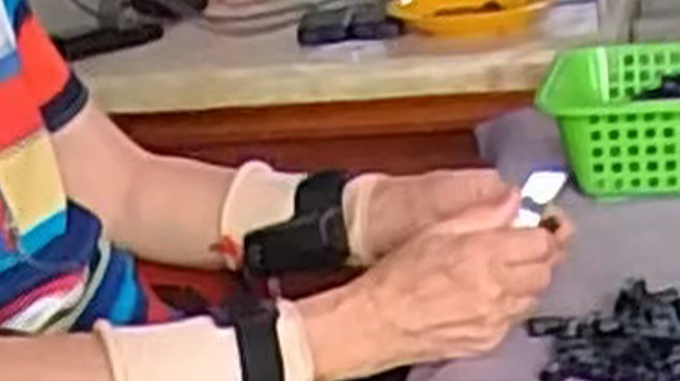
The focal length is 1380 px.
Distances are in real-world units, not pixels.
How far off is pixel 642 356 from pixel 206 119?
3.814 feet

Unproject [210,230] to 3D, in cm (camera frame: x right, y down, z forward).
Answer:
(-9.2, 2.8, 100.4)

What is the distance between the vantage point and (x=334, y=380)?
0.776 meters

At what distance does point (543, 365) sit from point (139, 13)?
1.728 m

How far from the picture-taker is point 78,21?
7.466ft

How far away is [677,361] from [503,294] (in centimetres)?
10.6

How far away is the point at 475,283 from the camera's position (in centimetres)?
76.4

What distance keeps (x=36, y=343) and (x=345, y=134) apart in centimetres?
113.2

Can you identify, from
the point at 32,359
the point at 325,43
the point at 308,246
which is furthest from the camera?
the point at 325,43

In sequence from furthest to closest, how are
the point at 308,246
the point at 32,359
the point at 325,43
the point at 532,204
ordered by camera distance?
1. the point at 325,43
2. the point at 308,246
3. the point at 532,204
4. the point at 32,359

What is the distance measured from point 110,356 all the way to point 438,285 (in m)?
0.179

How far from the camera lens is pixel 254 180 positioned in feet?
3.211

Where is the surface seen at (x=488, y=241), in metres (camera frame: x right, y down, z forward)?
(0.084, 0.029, 0.777)

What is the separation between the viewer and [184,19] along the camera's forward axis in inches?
89.64

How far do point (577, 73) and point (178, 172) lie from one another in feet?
1.217

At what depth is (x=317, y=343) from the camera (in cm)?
76.6

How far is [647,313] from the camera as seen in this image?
76.5 centimetres

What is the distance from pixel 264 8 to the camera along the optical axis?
2.410m

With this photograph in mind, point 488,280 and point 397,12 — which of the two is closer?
point 488,280

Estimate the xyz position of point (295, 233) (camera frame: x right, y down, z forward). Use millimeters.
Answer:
(-29, 28, 912)

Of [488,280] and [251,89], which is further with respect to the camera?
[251,89]

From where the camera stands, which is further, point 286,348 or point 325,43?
point 325,43

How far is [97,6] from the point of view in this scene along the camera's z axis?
2405 mm
